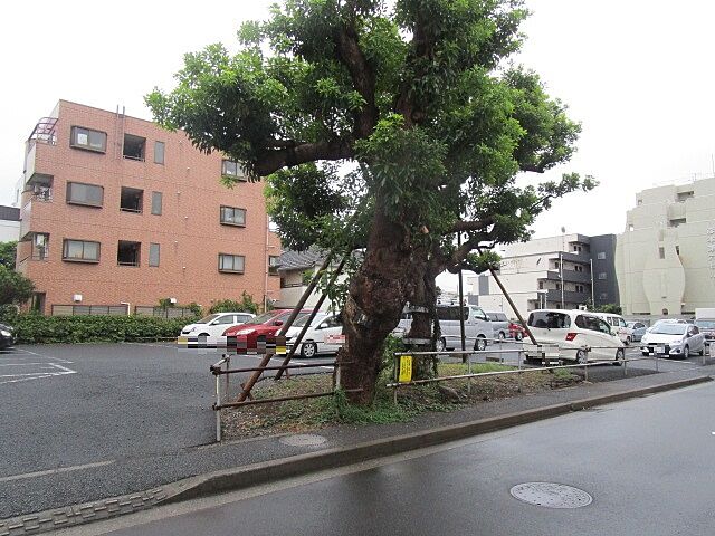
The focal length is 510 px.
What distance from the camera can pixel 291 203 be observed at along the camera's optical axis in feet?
32.9

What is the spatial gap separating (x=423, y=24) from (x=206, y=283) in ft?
84.7

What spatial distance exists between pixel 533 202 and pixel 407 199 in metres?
7.09

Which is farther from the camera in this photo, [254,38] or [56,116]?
[56,116]

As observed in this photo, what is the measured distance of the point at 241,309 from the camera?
3034 cm

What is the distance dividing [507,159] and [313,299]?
23.0 m

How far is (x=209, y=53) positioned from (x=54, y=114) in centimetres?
2469

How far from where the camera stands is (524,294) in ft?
226

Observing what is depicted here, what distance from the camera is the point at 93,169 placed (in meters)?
26.8

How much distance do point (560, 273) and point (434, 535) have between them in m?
67.9

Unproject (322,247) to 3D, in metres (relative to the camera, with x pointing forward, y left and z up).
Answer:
(9.71, 0.66, 0.39)

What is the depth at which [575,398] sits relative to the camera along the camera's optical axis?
10484mm

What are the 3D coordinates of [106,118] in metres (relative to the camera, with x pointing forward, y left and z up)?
(27.42, 13.36, 7.94)

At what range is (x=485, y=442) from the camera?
280 inches

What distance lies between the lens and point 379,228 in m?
7.46

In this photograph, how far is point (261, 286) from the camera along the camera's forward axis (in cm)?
3275

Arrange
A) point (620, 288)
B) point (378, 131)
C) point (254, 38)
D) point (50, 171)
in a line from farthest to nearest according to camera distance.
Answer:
point (620, 288)
point (50, 171)
point (254, 38)
point (378, 131)

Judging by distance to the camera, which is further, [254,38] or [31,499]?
[254,38]

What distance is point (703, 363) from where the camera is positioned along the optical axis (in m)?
19.4

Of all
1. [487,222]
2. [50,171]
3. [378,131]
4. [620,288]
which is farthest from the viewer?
[620,288]

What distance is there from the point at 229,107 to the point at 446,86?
9.84ft

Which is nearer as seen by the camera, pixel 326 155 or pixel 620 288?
pixel 326 155

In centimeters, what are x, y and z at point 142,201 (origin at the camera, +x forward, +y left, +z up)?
(2859, 1194, 369)
